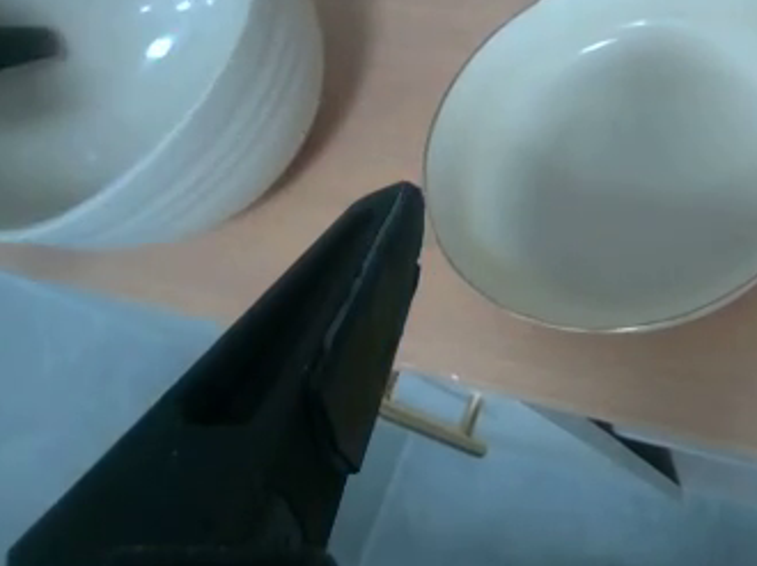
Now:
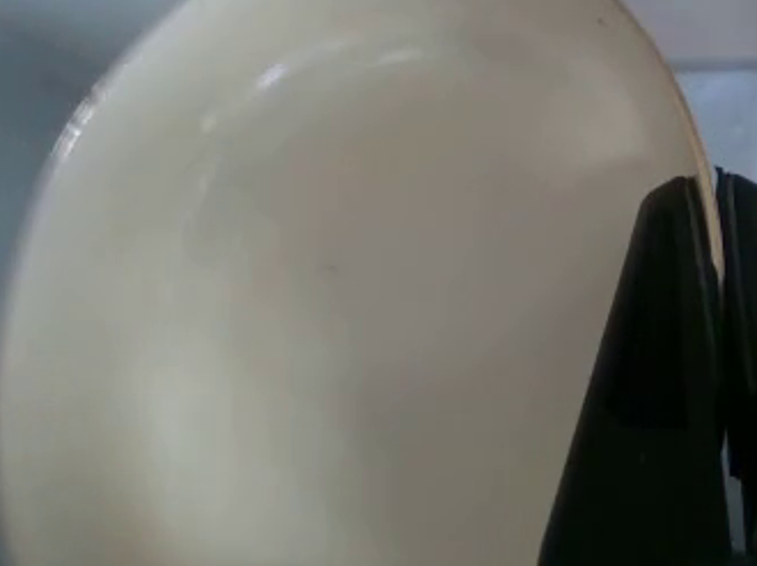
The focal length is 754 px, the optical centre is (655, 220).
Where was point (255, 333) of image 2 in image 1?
out of view
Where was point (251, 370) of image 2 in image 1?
out of view
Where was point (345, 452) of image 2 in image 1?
out of view
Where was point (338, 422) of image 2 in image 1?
out of view
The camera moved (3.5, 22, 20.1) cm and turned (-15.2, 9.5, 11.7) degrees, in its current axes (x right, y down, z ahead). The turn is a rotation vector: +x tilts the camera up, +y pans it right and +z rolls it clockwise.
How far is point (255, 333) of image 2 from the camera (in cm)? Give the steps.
Same point in image 1: out of view, so can't triangulate
Depth by eye ≈ 16.8 cm
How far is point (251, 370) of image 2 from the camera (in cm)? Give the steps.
Same point in image 1: out of view, so can't triangulate
Depth by eye ≈ 16.6 cm
